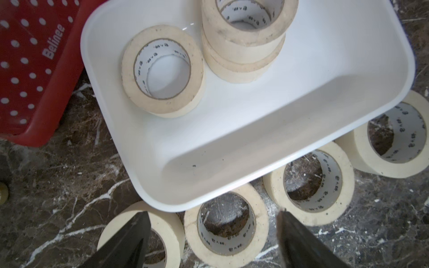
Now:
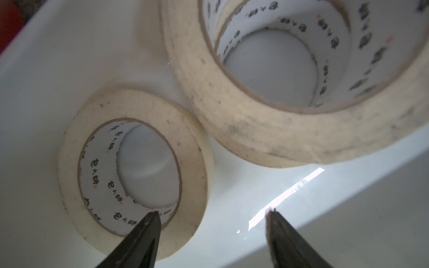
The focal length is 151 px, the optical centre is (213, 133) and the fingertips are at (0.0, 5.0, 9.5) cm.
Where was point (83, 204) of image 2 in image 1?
[133, 78]
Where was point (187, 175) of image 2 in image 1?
[193, 71]
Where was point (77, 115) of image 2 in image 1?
[141, 32]
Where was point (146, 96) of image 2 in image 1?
[180, 31]
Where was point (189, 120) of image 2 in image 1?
[199, 47]
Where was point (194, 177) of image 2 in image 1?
[197, 72]
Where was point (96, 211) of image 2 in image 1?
[139, 85]
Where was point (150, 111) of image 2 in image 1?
[181, 37]
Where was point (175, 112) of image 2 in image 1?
[193, 40]
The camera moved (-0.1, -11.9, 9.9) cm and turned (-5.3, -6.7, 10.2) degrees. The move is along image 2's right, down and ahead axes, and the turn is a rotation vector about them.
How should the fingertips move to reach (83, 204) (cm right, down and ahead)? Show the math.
In image 1: (133, 78)
Lens distortion: small, but non-square pixels can throw off triangulation
Depth ≈ 11.0 cm
Right of the camera ≈ -9.5 cm
Down from the camera ≈ 4.9 cm
Offset = (right, down, depth) - fingertips = (-9.5, 4.9, 11.0) - (0.0, 5.0, 9.5) = (-9.5, -0.1, 1.5) cm
Between the fingers? no
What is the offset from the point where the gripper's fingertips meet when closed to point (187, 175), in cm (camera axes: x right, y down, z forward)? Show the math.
In image 1: (193, 71)
Lens distortion: small, but non-square pixels can throw off triangulation
Depth ≈ 9.7 cm
Right of the camera ≈ -1.7 cm
Down from the camera ≈ 2.5 cm
Offset = (right, down, depth) - fingertips = (-1.7, 2.5, 9.7) - (0.0, 5.0, 9.5) = (-1.7, -2.5, 0.2) cm
Between the fingers? no
